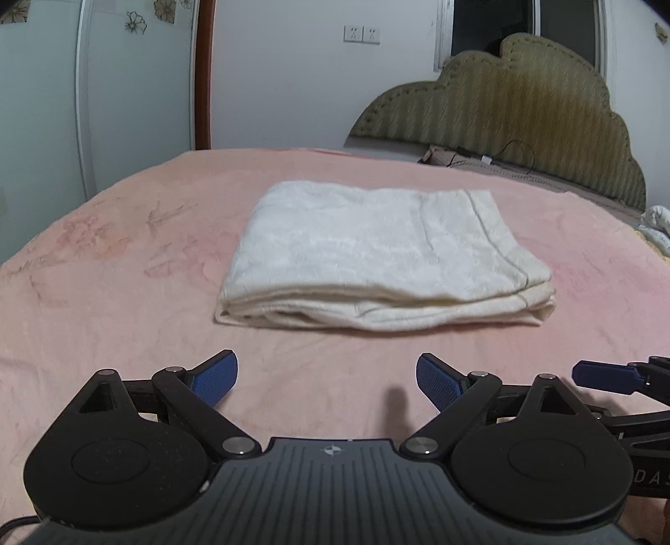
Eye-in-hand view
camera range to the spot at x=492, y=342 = 21.9 centimetres.
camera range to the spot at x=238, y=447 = 6.1 centimetres.
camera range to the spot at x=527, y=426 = 6.1 centimetres.
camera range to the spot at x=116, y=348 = 17.7 centimetres.
